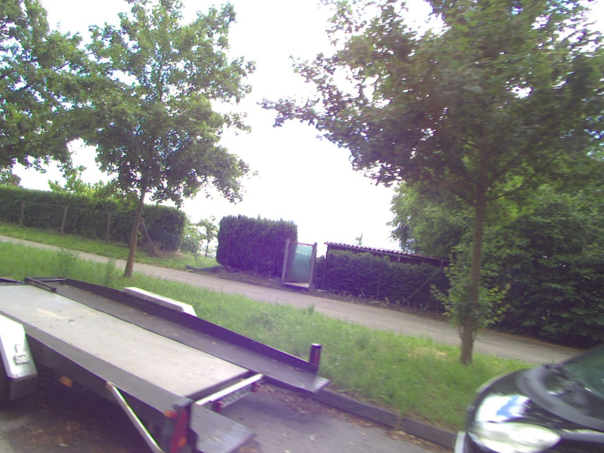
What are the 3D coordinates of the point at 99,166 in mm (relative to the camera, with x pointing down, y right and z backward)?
(-1511, -5289, -10301)

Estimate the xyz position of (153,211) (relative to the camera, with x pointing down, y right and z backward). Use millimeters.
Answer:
(-695, -7280, -19447)

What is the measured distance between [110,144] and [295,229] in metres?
8.88

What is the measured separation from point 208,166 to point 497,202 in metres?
5.07

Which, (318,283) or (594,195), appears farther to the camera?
(318,283)

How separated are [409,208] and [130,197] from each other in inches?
457

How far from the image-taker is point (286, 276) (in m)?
16.0

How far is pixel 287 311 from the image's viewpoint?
8.11 metres

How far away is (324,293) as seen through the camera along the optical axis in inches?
593

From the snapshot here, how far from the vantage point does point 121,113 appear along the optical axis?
6801 mm

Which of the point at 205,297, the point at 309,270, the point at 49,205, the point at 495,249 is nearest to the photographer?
the point at 205,297

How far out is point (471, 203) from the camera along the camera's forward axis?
616 cm

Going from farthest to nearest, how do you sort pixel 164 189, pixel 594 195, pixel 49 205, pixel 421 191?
pixel 49 205 > pixel 164 189 > pixel 421 191 > pixel 594 195

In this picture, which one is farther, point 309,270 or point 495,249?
point 309,270

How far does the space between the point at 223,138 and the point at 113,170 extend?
3654 millimetres

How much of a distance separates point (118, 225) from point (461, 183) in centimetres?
1847

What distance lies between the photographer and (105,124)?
22.8 feet

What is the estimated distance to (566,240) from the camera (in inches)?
476

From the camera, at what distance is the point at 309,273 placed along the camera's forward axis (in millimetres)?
15671

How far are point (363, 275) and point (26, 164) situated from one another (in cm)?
1304

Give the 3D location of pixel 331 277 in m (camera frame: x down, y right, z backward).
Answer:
(1.91, 1.12, -15.62)

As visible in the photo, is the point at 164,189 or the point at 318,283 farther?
the point at 318,283

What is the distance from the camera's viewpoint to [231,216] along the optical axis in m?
17.4
